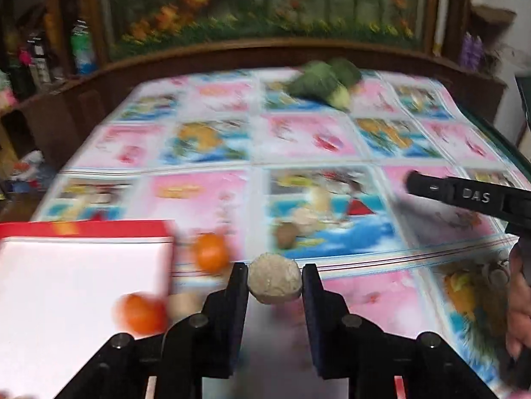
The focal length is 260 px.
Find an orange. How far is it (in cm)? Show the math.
Position in the image: (212, 256)
Endpoints: (205, 233), (217, 273)
Apparent size = sqrt((217 - 205)^2 + (273 - 233)^2) = 42 px
True size ≈ 3.3 cm
Distance from the camera = focal length * true size / apparent size = 260 * 3.3 / 42 = 20.4 cm
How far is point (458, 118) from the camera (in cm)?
46.2
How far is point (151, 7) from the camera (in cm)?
93.7
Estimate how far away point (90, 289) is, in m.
0.182
